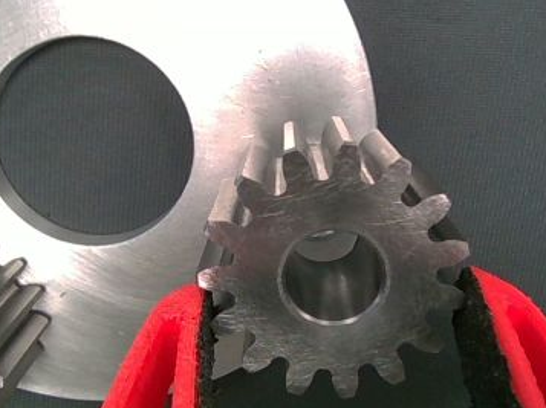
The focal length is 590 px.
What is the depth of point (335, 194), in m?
0.08
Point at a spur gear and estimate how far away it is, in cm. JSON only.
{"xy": [332, 257], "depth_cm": 10.7}
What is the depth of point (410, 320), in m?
0.09
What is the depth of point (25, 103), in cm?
14.0
